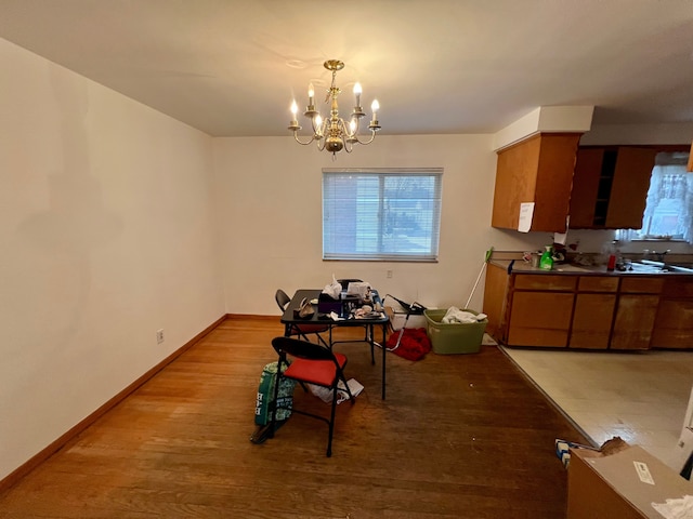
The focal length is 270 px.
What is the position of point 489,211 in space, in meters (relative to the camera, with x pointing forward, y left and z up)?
(3.43, -1.81, 0.61)

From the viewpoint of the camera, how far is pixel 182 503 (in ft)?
4.72

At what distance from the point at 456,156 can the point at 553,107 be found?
3.50 feet

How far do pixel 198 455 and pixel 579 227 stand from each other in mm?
4105

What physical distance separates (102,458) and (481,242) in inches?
157

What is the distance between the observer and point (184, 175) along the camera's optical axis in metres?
2.96

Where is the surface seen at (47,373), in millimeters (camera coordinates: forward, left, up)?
(1695, 1865, -712)

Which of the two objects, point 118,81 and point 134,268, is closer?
point 118,81

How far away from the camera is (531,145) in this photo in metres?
2.67

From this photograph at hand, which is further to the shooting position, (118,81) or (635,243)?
(635,243)

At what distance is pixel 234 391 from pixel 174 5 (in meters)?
2.53

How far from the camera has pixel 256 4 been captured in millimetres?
1211

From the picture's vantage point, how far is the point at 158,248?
2.62 meters

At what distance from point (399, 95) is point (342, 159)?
4.48 ft

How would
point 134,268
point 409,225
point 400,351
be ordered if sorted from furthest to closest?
point 409,225 > point 400,351 > point 134,268

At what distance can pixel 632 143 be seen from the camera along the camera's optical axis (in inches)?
120

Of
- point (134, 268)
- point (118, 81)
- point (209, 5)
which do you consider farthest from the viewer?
point (134, 268)

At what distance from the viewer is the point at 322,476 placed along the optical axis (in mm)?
1588

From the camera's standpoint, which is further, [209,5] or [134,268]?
[134,268]

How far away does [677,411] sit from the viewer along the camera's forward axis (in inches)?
83.4

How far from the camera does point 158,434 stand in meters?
1.88

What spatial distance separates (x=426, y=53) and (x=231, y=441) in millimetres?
2719

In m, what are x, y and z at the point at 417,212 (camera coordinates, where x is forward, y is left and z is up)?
(3.54, -0.92, 0.61)
